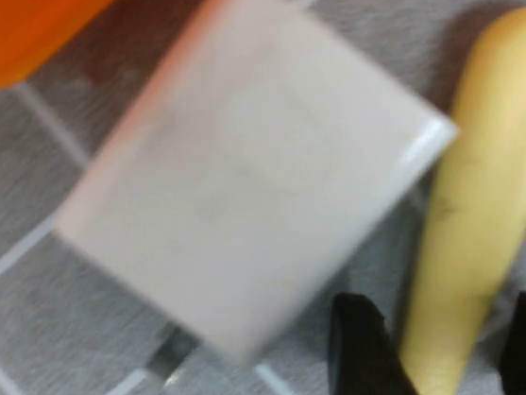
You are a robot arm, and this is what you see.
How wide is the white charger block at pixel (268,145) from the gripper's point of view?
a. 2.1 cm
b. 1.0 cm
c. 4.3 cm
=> c.
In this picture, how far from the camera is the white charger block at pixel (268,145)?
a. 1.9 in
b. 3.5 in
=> b.
